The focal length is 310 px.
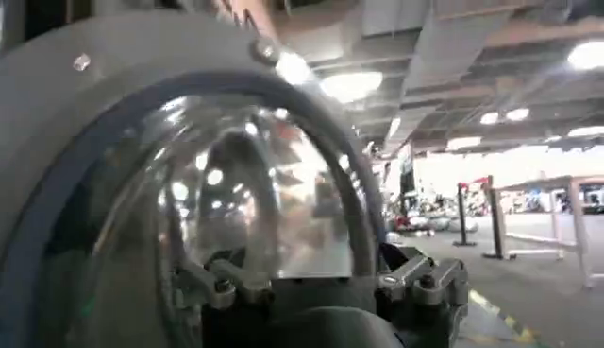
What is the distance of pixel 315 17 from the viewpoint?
18.393 feet

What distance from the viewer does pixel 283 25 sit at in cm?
577.3
